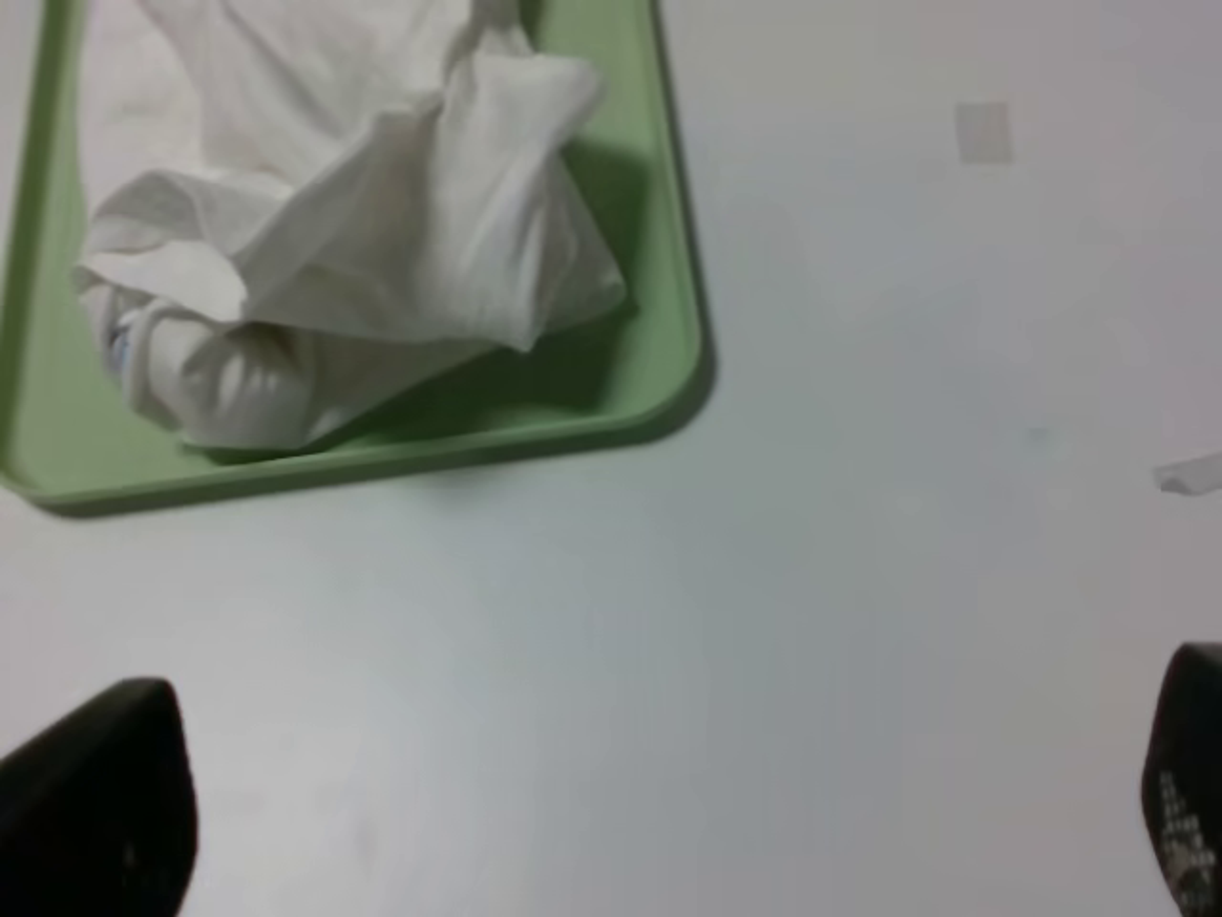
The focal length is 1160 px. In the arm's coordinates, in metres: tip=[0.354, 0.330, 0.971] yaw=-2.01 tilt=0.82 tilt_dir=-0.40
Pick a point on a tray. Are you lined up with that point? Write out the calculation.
Tray: pixel (661, 287)
Where the gripper would land if it went straight down: (671, 900)
Error right in the image ≈ 0.002 m
Error up in the image ≈ 0.209 m
Image right, in the arm's axes = (cos(yaw), sin(yaw)) = (cos(-2.01), sin(-2.01)) = (-0.425, -0.905)
Image up, in the arm's axes = (-sin(yaw), cos(yaw)) = (0.905, -0.425)
Move = error right × image right + error up × image up = 0.002 × (-0.425, -0.905) + 0.209 × (0.905, -0.425) = (0.188, -0.091) m
New position = tip + move = (0.354, 0.330) + (0.188, -0.091) = (0.542, 0.239) m
Length of the move = √(0.188² + (-0.091)²) = 0.209 m
Lined up (within 0.02 m)? 0.209 ≥ 0.02, so no
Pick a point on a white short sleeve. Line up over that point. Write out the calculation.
White short sleeve: pixel (344, 209)
Where the gripper would land if it went straight down: (671, 900)
Error right in the image ≈ -0.084 m
Error up in the image ≈ 0.174 m
Image right, in the arm's axes = (cos(yaw), sin(yaw)) = (cos(-2.01), sin(-2.01)) = (-0.425, -0.905)
Image up, in the arm's axes = (-sin(yaw), cos(yaw)) = (0.905, -0.425)
Move = error right × image right + error up × image up = -0.084 × (-0.425, -0.905) + 0.174 × (0.905, -0.425) = (0.193, 0.002) m
New position = tip + move = (0.354, 0.330) + (0.193, 0.002) = (0.547, 0.332) m
Length of the move = √(0.193² + 0.002²) = 0.193 m
Already lined up (within 0.02 m)? 0.193 ≥ 0.02, so no
